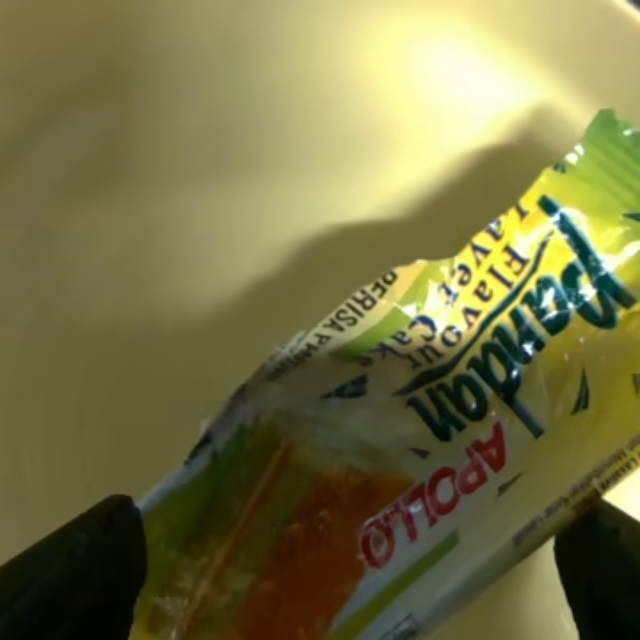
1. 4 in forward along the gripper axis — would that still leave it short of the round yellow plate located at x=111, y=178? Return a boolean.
False
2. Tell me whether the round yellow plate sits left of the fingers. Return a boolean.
True
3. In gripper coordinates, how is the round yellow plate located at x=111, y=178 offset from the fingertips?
1.9 in to the left, 1.8 in up and 2.0 in forward
